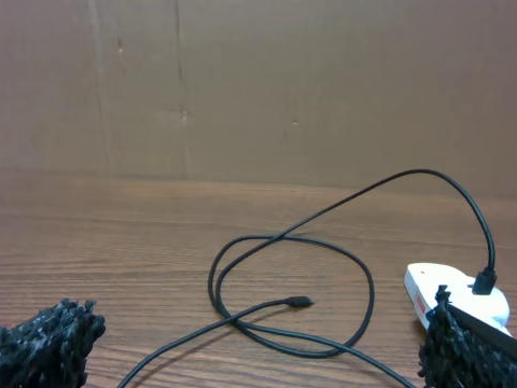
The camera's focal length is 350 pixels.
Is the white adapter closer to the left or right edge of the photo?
right
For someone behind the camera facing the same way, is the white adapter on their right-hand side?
yes
